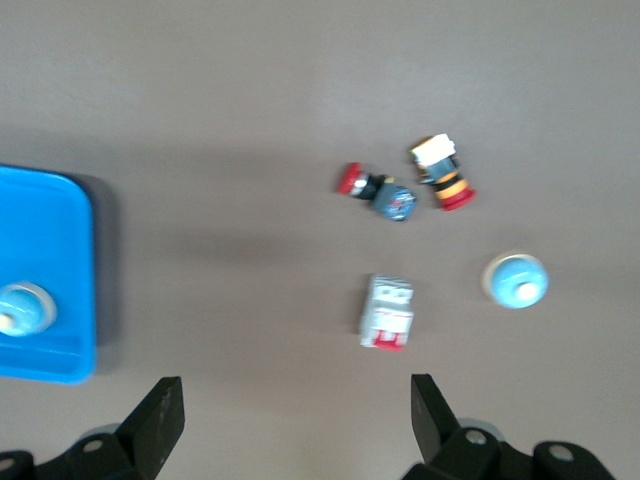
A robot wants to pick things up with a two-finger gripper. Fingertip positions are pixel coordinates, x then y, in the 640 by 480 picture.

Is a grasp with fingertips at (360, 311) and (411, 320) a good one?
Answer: Yes

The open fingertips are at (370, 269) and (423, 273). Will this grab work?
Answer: No

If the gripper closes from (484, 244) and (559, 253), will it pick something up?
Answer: No

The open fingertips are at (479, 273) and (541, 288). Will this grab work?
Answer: Yes

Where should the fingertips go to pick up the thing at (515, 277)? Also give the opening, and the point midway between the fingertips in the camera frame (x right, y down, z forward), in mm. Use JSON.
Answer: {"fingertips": [[487, 302], [536, 252]], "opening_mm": 79, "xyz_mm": [219, 42, 446]}

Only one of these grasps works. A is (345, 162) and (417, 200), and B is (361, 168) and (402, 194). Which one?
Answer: A

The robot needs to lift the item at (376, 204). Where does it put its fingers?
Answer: [[364, 212], [391, 165]]

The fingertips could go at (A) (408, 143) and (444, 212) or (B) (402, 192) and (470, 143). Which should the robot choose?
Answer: A

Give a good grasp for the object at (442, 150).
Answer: [[425, 194], [465, 173]]

